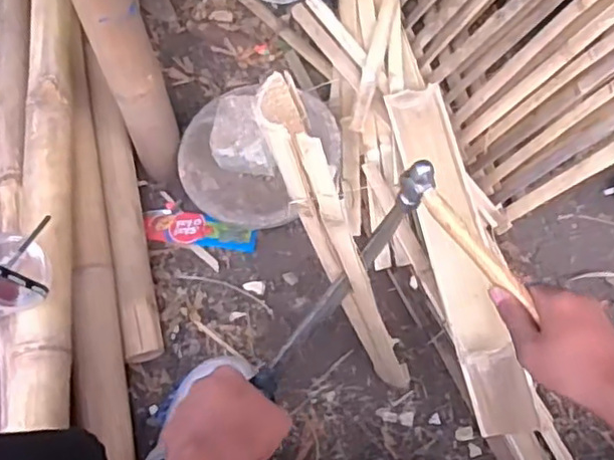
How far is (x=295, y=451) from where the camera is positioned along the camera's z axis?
2.780 feet

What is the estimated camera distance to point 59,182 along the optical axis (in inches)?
33.33

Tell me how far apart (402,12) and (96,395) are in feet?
2.515

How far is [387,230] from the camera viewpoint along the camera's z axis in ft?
2.196

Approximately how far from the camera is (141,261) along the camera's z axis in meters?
0.920

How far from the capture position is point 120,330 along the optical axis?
87.2 cm

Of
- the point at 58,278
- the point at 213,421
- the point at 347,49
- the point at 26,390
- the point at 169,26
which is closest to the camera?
the point at 213,421

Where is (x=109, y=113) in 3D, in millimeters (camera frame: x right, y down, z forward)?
(-311, -185, 995)

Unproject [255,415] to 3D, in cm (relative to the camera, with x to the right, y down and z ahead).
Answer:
(-4.1, 14.9, 52.7)

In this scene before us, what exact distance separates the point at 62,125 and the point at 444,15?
0.614 metres

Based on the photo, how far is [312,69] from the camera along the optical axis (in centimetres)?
108.0

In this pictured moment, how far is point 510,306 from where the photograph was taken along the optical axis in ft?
1.771

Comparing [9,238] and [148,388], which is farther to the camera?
[148,388]

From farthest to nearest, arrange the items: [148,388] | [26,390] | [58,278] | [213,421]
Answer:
1. [148,388]
2. [58,278]
3. [26,390]
4. [213,421]

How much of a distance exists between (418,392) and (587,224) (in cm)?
36.1

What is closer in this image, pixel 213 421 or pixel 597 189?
pixel 213 421

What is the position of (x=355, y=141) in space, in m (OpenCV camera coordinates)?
(0.077, -0.143, 0.995)

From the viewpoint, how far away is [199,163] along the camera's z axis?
975 mm

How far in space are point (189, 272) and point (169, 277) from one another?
0.099ft

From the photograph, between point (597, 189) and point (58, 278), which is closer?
point (58, 278)

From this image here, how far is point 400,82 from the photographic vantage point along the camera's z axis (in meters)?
1.002

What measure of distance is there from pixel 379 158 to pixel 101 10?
457 mm

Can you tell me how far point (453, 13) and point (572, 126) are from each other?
0.925 feet
